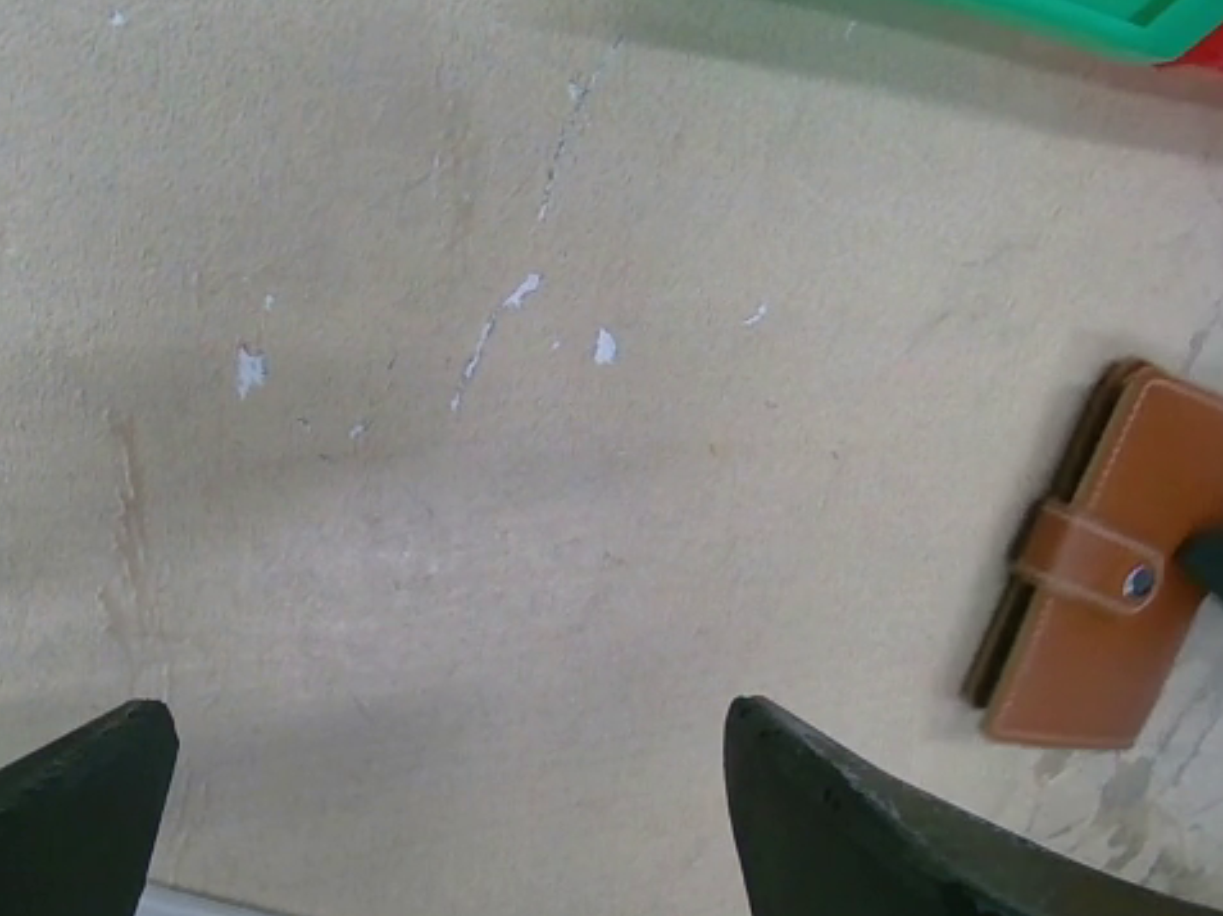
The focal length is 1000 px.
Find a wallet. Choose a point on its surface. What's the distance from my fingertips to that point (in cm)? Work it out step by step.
Where the fingertips would meet: pixel (444, 720), depth ≈ 14.8 cm
Wallet: pixel (1162, 465), depth ≈ 25.5 cm
Ahead = object depth - fingertip depth = 25.5 - 14.8 = 10.7 cm
Right of the fingertips ≈ 17.9 cm
Down from the fingertips ≈ -4.7 cm
Distance = √(ahead² + right² + down²) = √(10.7² + 17.9² + (-4.7)²) = 21.4 cm
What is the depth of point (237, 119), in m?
0.162
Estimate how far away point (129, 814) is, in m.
0.129
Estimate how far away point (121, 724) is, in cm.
12.8
